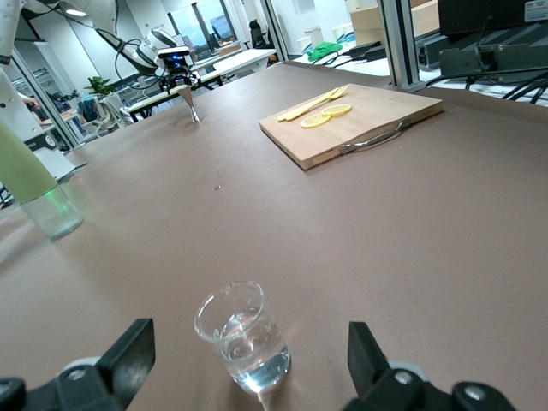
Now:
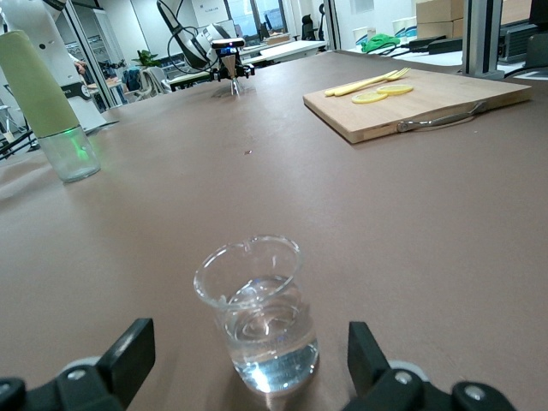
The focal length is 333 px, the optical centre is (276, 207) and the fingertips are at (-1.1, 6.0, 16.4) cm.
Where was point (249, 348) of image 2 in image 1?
[240, 363]
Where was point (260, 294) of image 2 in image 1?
[242, 323]
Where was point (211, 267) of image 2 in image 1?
[204, 312]
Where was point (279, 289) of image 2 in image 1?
[256, 318]
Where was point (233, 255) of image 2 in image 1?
[218, 299]
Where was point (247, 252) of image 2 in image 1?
[227, 295]
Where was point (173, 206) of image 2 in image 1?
[160, 251]
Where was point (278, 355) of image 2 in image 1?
[261, 364]
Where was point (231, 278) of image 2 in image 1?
[219, 316]
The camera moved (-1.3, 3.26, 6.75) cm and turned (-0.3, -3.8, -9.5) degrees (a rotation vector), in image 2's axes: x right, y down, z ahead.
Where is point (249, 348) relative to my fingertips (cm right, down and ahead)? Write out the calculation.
Match in image 1: (240, 363)
Lens distortion: small
Corrected for the turn = (240, 363) rotated by (0.3, 3.8, 9.5) degrees = (237, 354)
Shift in x = 237 − 249 = -12 px
Pixels from centre = 237 − 276 = -39 px
Depth = (focal length × move right − pixels from centre × move ahead) ÷ shift = (333 × (-1.3) − (-39) × 6.75) ÷ (-12) = (-432.9 − (-263.25)) ÷ (-12) = -169.65 ÷ (-12) = 14.1 cm
Right of the camera = (x − centre x) × depth ÷ focal length = (249 − 276) × 14.1 ÷ 333 = -1.1 cm
Down from the camera = (y − centre y) × depth ÷ focal length = (348 − 207) × 14.1 ÷ 333 = 6.0 cm
Offset = (right, down, depth) − fingertips = (-1.1, 6.0, 14.1) − (-1.1, 6.0, 16.4) = (0.0, 0.0, -2.3) cm
Would closing now pinch that exact spot? yes
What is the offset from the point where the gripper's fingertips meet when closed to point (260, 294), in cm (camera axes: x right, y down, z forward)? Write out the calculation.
Match in image 1: (242, 323)
Lens distortion: small
Corrected for the turn = (242, 323) rotated by (0.3, 3.8, 9.5) degrees = (246, 315)
Shift in y = 315 − 294 = 21 px
Pixels from centre = 315 − 207 = 108 px
Depth = (focal length × move down − pixels from centre × move ahead) ÷ shift = (333 × 3.26 − 108 × 6.75) ÷ 21 = (1085.58 − 729) ÷ 21 = 356.58 ÷ 21 = 17.0 cm
Right of the camera = (x − centre x) × depth ÷ focal length = (260 − 276) × 17.0 ÷ 333 = -0.8 cm
Down from the camera = (y − centre y) × depth ÷ focal length = (294 − 207) × 17.0 ÷ 333 = 4.4 cm
Offset = (right, down, depth) − fingertips = (-0.8, 4.4, 17.0) − (-1.1, 6.0, 16.4) = (0.3, -1.6, 0.6) cm
Would closing now pinch that exact spot? maybe
